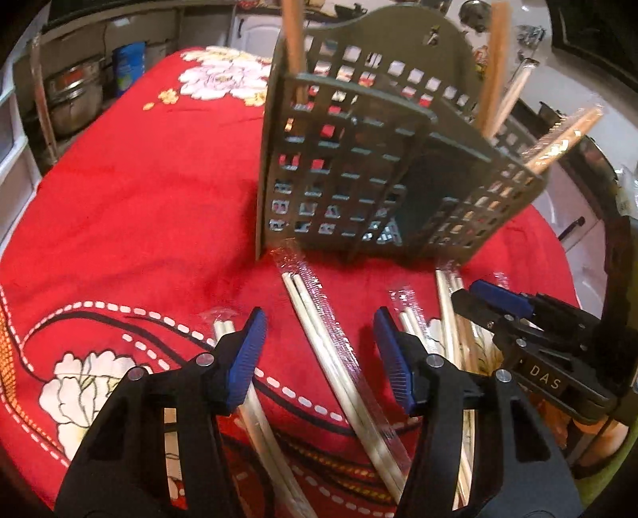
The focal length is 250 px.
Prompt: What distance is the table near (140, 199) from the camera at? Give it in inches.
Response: The depth is 5.5 inches.

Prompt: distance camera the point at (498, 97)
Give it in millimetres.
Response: Roughly 79 millimetres.

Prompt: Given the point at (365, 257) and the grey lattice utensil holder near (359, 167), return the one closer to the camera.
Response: the grey lattice utensil holder near (359, 167)

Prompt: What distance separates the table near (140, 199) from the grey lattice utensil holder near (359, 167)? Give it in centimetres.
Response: Straight line: 15.0 centimetres.

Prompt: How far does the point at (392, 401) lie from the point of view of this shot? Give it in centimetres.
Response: The depth is 10.9 centimetres.

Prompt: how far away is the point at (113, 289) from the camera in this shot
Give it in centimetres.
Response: It's about 10.4 centimetres away.

